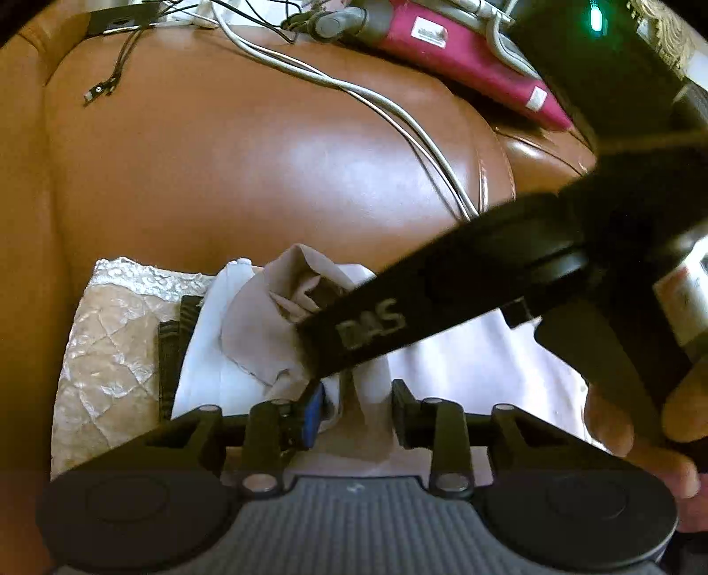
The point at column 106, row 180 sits 19.5 cm from the camera.
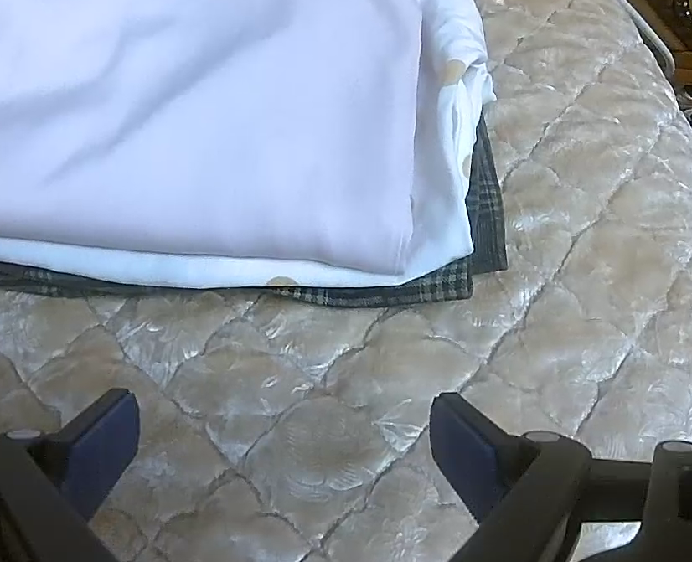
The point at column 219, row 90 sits 23.3 cm from the camera.
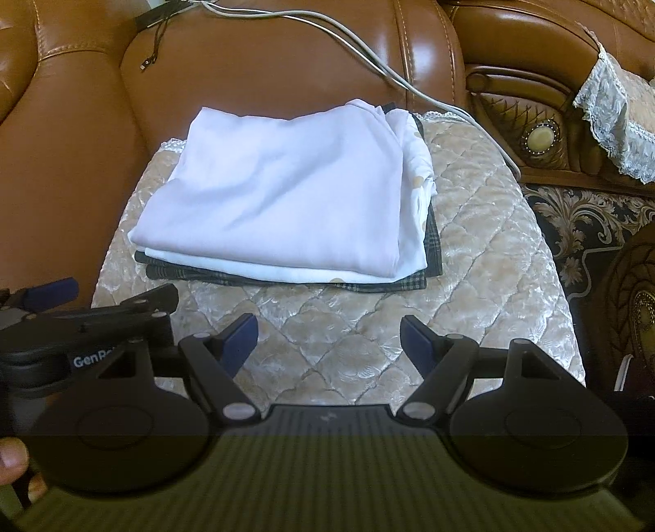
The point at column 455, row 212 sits 28.2 cm from the camera.
